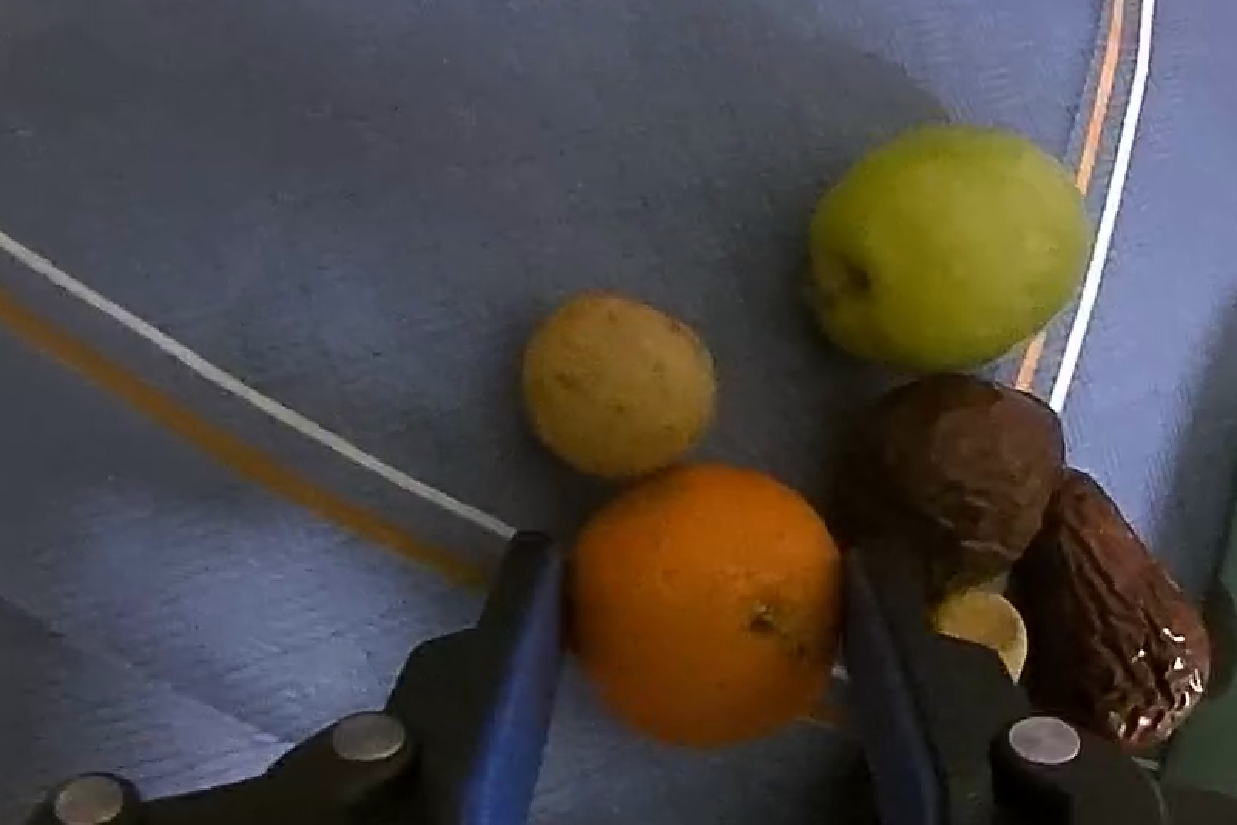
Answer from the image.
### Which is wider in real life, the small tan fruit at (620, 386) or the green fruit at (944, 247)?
The green fruit

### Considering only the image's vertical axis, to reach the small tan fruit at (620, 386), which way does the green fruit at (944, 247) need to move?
Down

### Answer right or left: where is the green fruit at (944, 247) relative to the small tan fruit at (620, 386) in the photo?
Right

